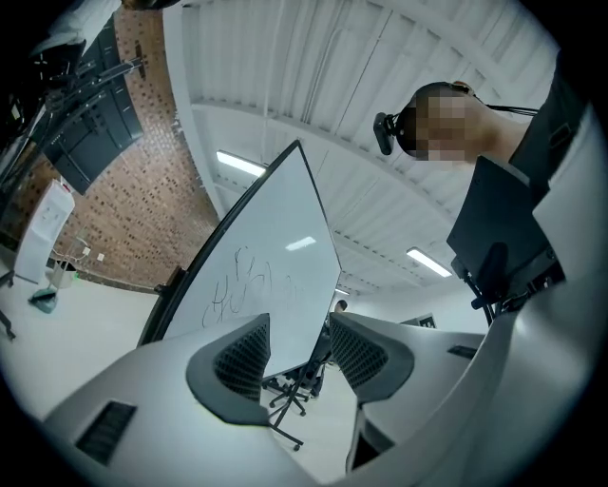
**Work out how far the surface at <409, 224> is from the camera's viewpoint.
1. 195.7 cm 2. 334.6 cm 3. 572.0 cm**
1. 195.7 cm

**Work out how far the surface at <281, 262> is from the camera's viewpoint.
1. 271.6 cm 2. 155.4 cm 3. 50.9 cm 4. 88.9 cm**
3. 50.9 cm

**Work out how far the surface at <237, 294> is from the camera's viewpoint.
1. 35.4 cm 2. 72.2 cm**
1. 35.4 cm

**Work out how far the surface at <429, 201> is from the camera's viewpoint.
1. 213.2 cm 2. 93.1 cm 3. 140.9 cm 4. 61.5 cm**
3. 140.9 cm

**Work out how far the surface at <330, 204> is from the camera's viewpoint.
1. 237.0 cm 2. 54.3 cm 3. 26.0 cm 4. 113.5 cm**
1. 237.0 cm

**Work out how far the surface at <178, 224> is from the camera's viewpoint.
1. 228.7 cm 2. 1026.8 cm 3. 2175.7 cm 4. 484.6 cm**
1. 228.7 cm

